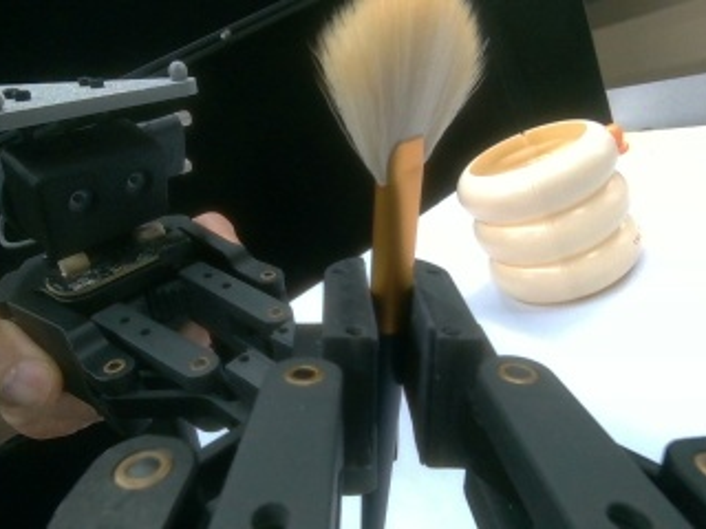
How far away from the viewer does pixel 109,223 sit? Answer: 15.6 cm
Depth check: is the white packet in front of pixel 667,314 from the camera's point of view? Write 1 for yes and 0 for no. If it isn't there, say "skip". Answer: skip
